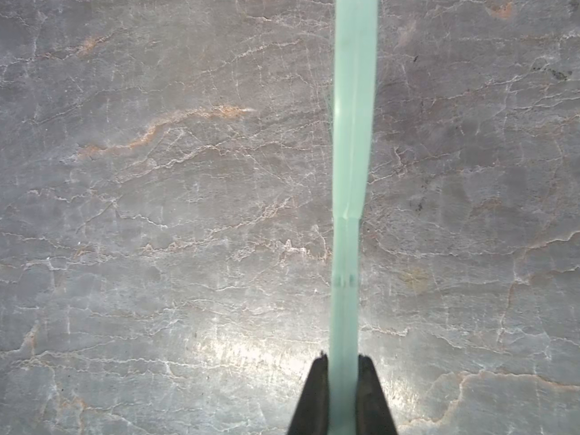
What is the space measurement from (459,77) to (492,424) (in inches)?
9.57

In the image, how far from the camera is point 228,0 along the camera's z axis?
0.285 metres

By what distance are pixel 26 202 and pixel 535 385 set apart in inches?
18.03

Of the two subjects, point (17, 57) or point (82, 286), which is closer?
point (82, 286)

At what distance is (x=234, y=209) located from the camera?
26.8 cm

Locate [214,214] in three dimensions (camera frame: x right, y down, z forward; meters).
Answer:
(-0.062, -0.003, 0.273)

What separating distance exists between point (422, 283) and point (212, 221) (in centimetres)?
17.9

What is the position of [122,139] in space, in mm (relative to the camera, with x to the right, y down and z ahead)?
(-151, -68, 306)

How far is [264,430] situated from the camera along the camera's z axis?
0.248m

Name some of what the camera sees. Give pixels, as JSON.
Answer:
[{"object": "green brush", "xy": [354, 107]}]

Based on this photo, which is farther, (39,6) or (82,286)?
(39,6)

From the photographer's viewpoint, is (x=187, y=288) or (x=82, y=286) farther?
(x=82, y=286)

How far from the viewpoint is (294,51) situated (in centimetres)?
26.2

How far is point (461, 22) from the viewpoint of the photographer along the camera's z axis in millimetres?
220

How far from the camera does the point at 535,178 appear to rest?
0.648 ft

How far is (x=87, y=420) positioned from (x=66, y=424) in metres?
0.020

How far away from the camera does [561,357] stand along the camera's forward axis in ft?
0.613

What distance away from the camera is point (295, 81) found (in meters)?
0.259
